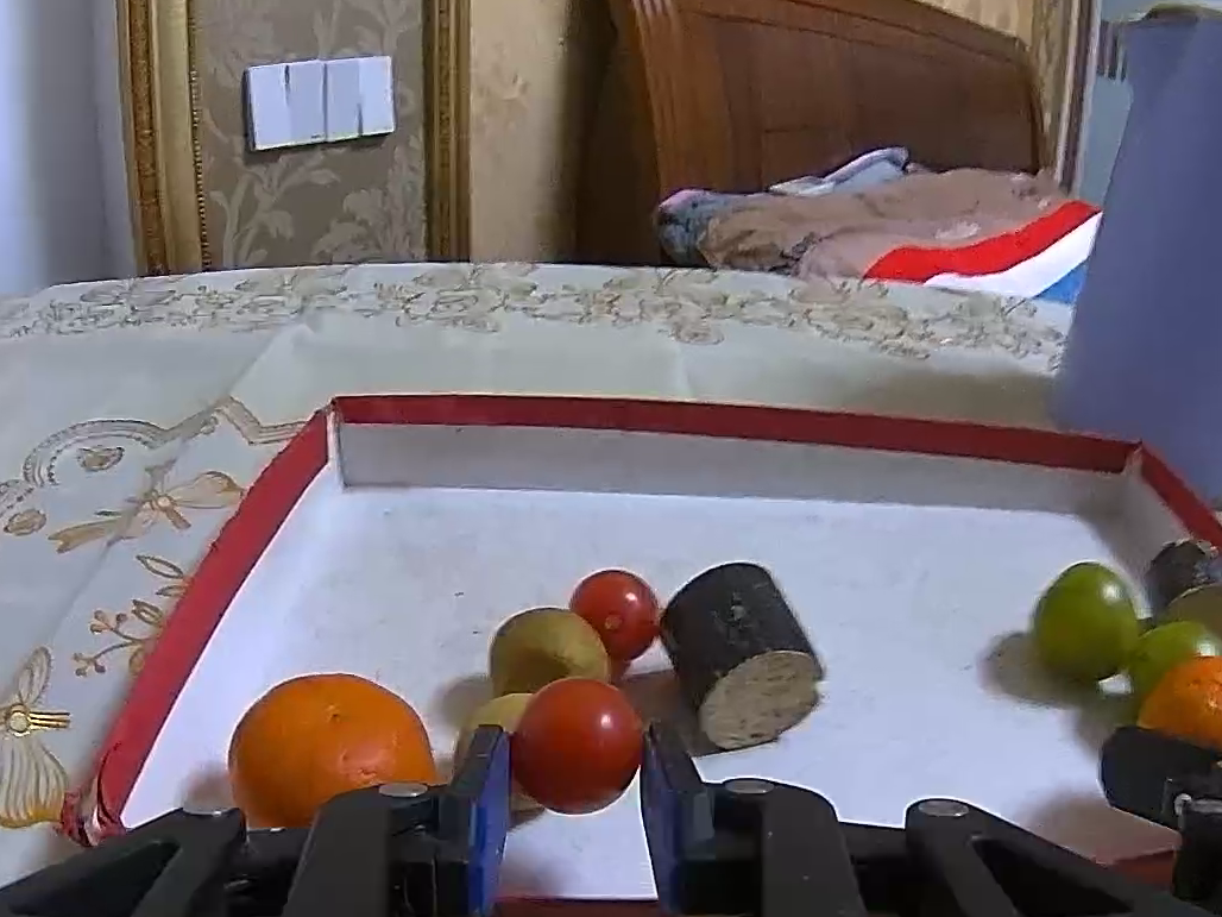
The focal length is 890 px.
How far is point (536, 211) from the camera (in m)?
1.165
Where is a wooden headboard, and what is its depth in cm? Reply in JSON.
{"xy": [750, 67], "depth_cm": 122.8}
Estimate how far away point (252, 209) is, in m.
0.845
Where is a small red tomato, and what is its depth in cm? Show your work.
Position in the image: (579, 732)
Edges: (548, 806), (607, 683)
Span in pixels = sqrt((607 - 548)^2 + (806 - 683)^2) = 136 px
Real span: about 2.4 cm
Depth = focal length * real span / span in pixels = 890 * 2.4 / 136 = 15.7 cm
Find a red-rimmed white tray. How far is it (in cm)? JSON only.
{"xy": [407, 522], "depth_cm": 29.9}
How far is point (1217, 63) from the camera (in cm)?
27.5
